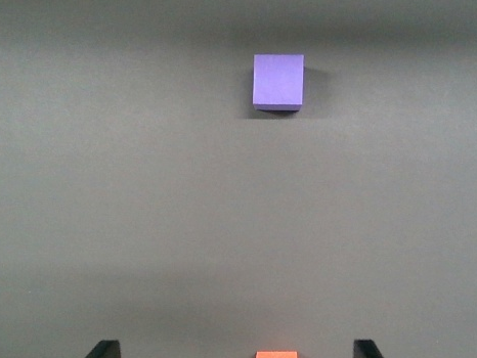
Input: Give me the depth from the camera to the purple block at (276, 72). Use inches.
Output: 19.2
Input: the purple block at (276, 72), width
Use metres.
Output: 0.059
